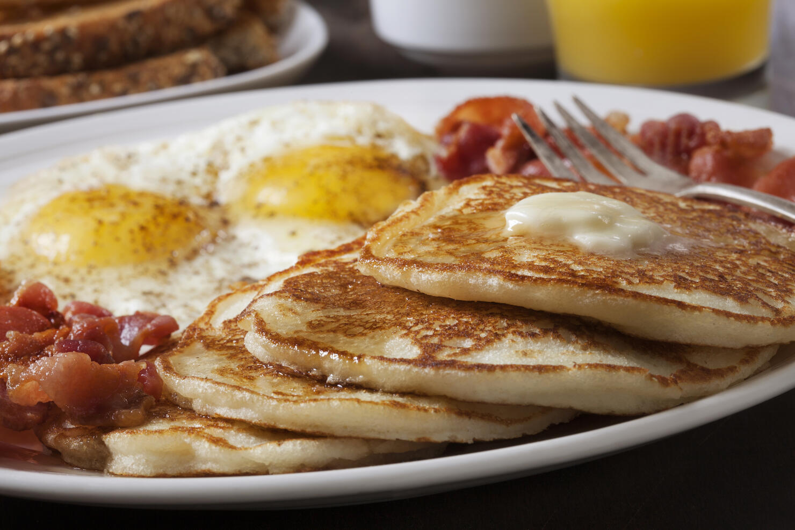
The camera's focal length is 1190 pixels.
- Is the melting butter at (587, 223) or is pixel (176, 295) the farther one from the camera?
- pixel (176, 295)
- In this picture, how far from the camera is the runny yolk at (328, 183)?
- 33.0cm
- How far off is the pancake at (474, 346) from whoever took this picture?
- 22.2cm
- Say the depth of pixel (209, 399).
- 22.4cm
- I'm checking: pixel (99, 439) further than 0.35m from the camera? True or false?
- false
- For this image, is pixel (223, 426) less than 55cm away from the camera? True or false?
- true
